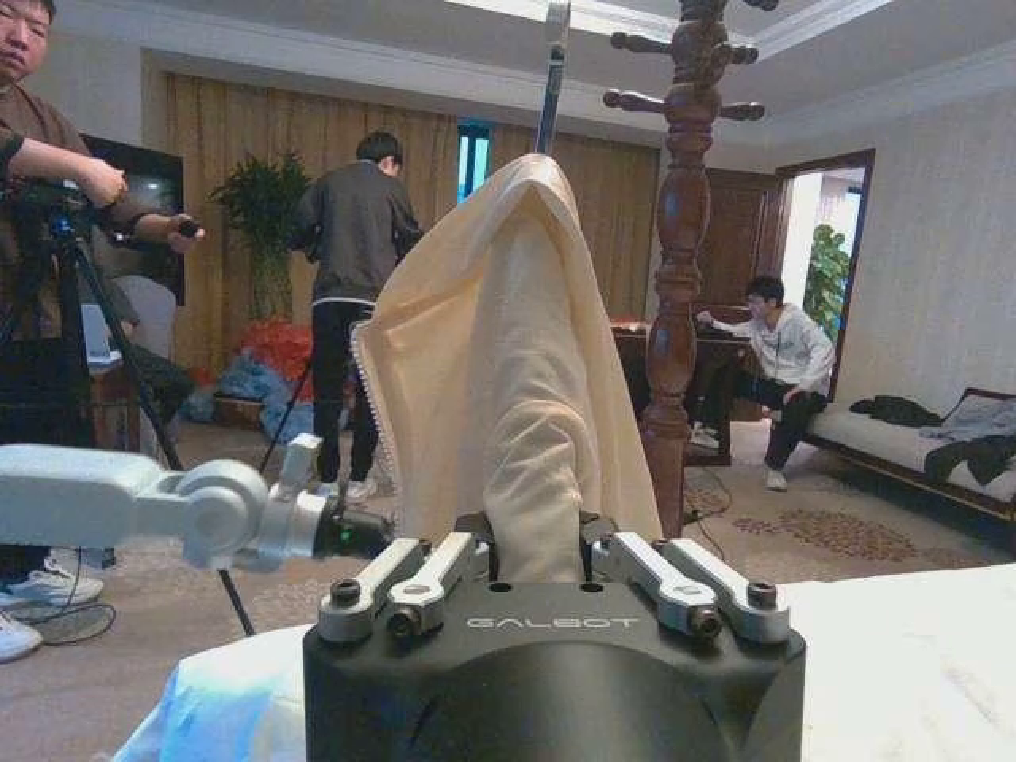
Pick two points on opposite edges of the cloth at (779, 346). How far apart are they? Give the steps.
Real size ≈ 38.2 cm
Edge pixels: (761, 365), (808, 318)
Size in pixels = √((808 - 761)² + (365 - 318)²) = 66 px
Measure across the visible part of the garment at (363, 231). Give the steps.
Real size ≈ 46.3 cm
Edge pixels: (313, 251), (411, 213)
Size in pixels = √((411 - 313)² + (251 - 213)²) = 105 px
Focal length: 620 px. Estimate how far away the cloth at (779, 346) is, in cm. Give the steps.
Distance = focal length · real size / size in pixels = 620 · 38.2 / 66 = 358.8 cm
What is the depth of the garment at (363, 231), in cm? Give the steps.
Distance = focal length · real size / size in pixels = 620 · 46.3 / 105 = 273.4 cm
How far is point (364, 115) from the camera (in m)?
4.623
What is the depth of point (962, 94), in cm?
359.4
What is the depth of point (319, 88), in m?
4.221
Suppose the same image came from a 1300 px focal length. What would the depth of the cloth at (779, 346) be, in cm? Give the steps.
Distance = focal length · real size / size in pixels = 1300 · 38.2 / 66 = 752.4 cm
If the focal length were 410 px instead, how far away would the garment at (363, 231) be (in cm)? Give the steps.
Distance = focal length · real size / size in pixels = 410 · 46.3 / 105 = 180.8 cm
